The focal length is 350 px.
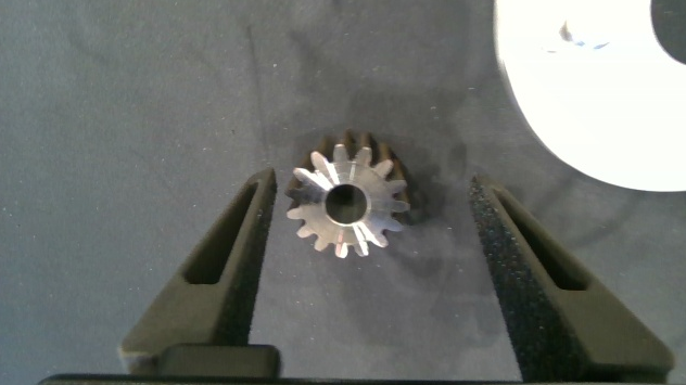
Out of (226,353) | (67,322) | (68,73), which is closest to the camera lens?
(226,353)

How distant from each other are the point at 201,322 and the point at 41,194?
0.14m

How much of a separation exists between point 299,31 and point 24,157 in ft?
0.43

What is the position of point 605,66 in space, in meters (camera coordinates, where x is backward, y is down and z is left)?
(-0.121, -0.044, -0.091)

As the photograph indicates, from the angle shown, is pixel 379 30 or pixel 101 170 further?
pixel 101 170

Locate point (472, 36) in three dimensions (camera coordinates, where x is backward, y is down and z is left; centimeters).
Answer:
(-12.5, -5.6, -4.6)

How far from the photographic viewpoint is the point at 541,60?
121 mm

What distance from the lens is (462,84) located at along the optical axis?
131 millimetres

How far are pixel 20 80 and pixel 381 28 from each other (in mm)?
144

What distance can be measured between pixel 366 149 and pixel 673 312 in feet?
0.56

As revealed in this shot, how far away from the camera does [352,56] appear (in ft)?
0.42

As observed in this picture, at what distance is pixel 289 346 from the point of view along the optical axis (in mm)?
182

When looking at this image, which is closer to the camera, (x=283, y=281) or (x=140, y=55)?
(x=140, y=55)

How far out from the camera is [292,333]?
179 millimetres

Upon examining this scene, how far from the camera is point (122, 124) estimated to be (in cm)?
14.3

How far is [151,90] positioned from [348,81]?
78 millimetres

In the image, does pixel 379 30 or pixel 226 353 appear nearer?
pixel 226 353

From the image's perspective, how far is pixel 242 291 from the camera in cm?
8.1

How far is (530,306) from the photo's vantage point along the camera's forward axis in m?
0.08

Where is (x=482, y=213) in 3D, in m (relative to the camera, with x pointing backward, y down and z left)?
(-0.114, 0.007, -0.045)

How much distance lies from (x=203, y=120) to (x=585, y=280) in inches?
5.36

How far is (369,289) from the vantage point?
16.7 centimetres

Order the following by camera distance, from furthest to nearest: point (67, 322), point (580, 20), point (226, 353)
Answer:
point (67, 322) > point (580, 20) > point (226, 353)
